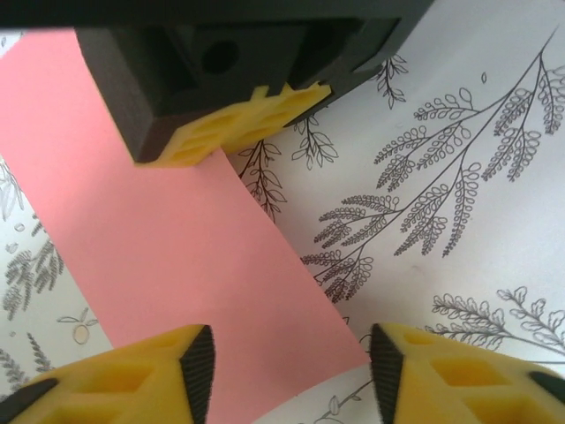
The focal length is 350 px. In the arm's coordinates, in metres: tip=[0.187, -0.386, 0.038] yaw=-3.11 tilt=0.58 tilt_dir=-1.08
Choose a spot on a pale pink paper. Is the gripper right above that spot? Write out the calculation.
Pale pink paper: pixel (168, 249)
Spot straight below the gripper: (308, 320)
Gap right in the image ≈ -0.053 m
Gap up in the image ≈ 0.024 m
Image right, in the arm's axes = (cos(yaw), sin(yaw)) = (cos(-3.11), sin(-3.11)) = (-1.000, -0.032)
Image up, in the arm's axes = (-sin(yaw), cos(yaw)) = (0.032, -1.000)
Move = gap right * image right + gap up * image up = -0.053 * (-1.000, -0.032) + 0.024 * (0.032, -1.000) = (0.054, -0.022) m
Target = tip + move = (0.187, -0.386) + (0.054, -0.022) = (0.241, -0.408) m
Length of the move = sqrt(0.054^2 + (-0.022)^2) = 0.058 m
Lined up (within 0.02 m)? 0.058 >= 0.02, so no
